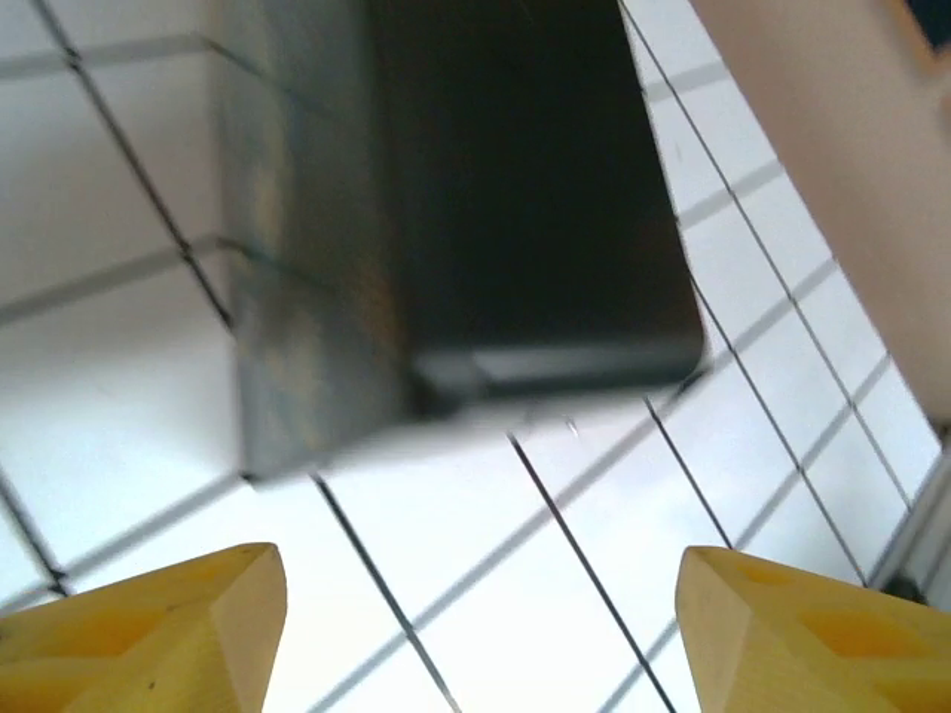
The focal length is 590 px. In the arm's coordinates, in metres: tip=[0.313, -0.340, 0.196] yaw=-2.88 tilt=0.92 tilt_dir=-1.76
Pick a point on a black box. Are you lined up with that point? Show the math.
Black box: pixel (505, 195)
Where the gripper would land if it went straight down: (264, 567)
Gap right in the picture ≈ 0.009 m
Gap up in the picture ≈ 0.077 m
Picture right, in the arm's axes = (cos(yaw), sin(yaw)) = (cos(-2.88), sin(-2.88)) = (-0.966, -0.259)
Picture up, in the arm's axes = (-sin(yaw), cos(yaw)) = (0.259, -0.966)
Move = gap right × picture right + gap up × picture up = 0.009 × (-0.966, -0.259) + 0.077 × (0.259, -0.966) = (0.011, -0.077) m
New position = tip + move = (0.313, -0.340) + (0.011, -0.077) = (0.324, -0.417) m
Distance to move = √(0.011² + (-0.077)²) = 0.078 m
Lined up (within 0.02 m)? 0.078 ≥ 0.02, so no
